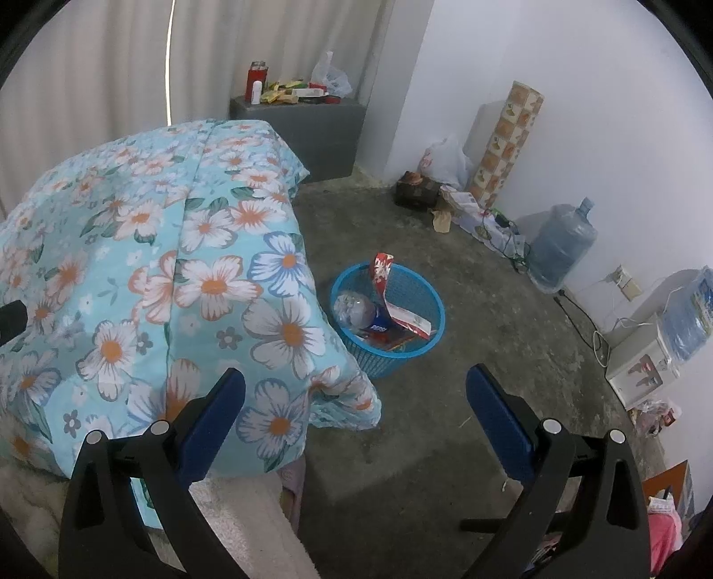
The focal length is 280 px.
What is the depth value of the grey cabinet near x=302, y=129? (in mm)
roughly 991 millimeters
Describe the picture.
A gripper's view of a room with a bare grey floor, a flowery blue cover on the left, a blue basket of rubbish in the middle, and water bottles and clutter along a white wall.
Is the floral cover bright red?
No, it's light blue.
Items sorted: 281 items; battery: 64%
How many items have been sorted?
281 items have been sorted.
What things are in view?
A bed or table with a floral cover, a basket with rubbish in it, a grey cabinet with items on top, a patterned roll, large water bottles, a water dispenser, plastic bags and cables.
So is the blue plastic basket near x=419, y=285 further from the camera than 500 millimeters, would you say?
yes
